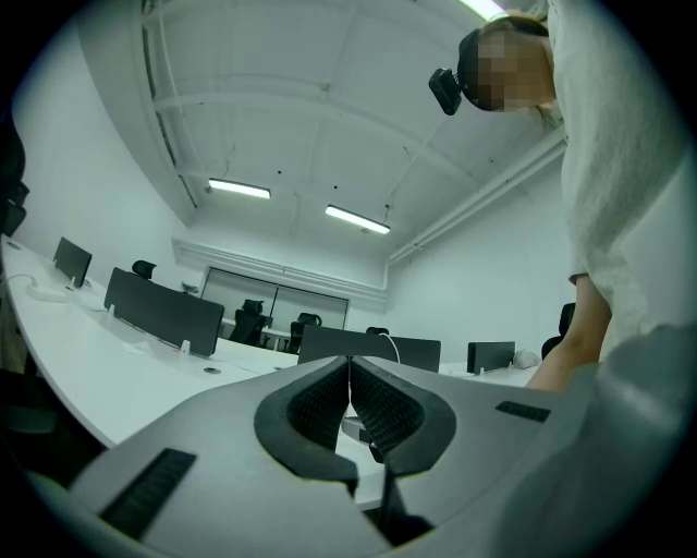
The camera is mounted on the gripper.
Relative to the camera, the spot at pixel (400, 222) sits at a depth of 3.41 meters.
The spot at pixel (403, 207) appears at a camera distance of 3.01 meters.
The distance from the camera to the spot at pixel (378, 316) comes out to 4.19 meters.
